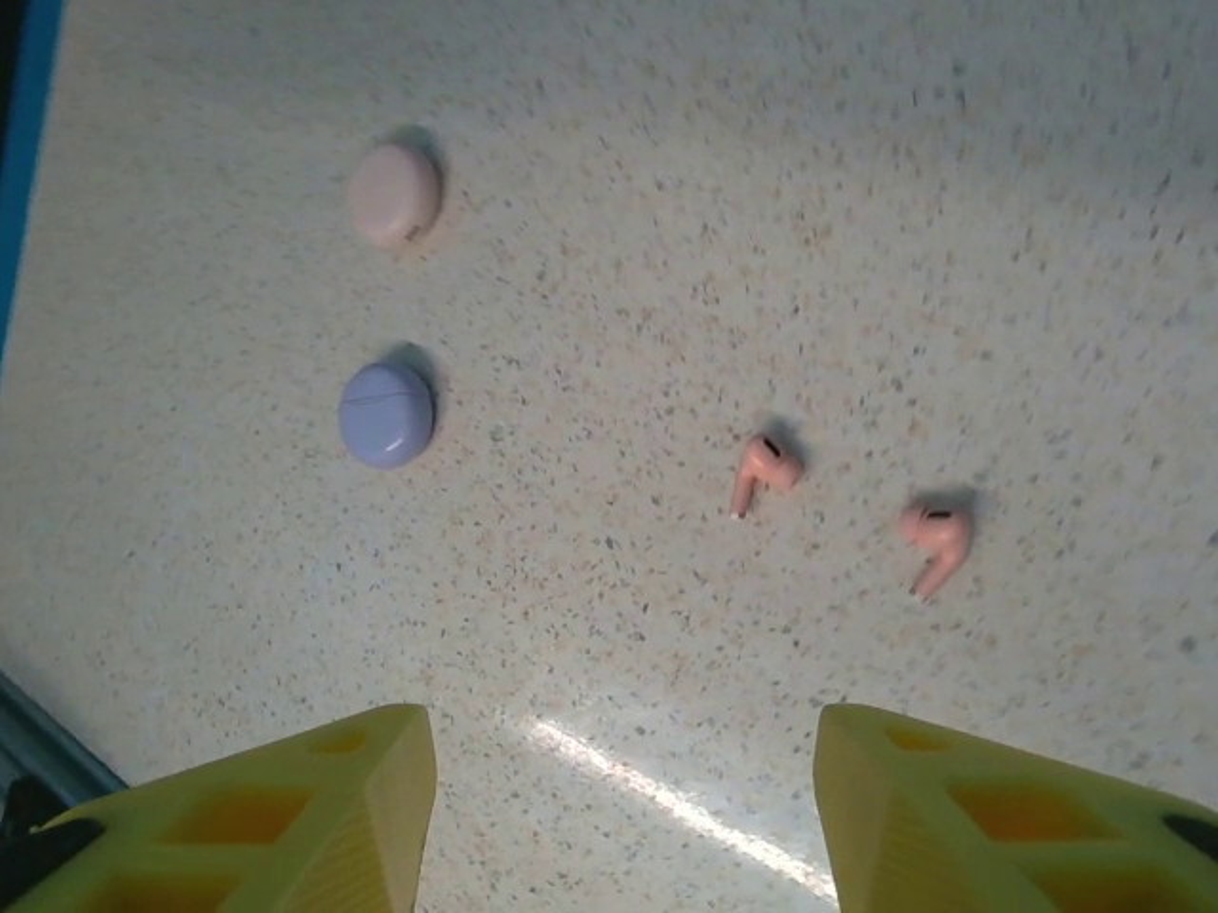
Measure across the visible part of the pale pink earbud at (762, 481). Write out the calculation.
Physical size ≈ 2.0 cm
Edge pixels: (736, 473), (789, 489)
Apparent size = √((789 - 736)² + (489 - 473)²) = 55 px
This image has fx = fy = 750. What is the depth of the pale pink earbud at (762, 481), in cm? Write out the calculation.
Distance = focal length · physical size / apparent size = 750 · 2.0 / 55 = 27.3 cm
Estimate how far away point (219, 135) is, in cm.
43.1
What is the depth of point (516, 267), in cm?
32.7
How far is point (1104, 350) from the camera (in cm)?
22.3
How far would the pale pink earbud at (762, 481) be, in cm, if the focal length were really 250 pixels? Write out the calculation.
Distance = focal length · physical size / apparent size = 250 · 2.0 / 55 = 9.1 cm
